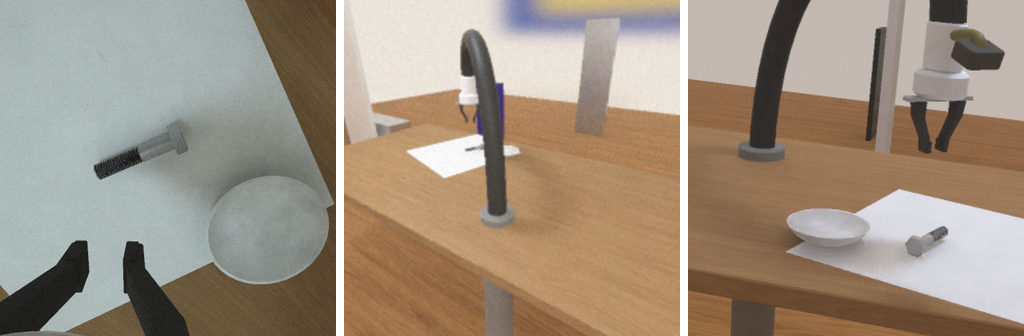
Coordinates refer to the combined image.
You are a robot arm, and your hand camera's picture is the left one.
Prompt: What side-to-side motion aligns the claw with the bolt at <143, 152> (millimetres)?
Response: Right by 14 mm

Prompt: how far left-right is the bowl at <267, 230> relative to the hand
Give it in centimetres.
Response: Right by 13.8 cm

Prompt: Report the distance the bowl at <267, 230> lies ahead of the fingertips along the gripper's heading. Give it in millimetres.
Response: 127 mm

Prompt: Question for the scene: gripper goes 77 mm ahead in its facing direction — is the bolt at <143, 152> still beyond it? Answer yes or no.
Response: Yes

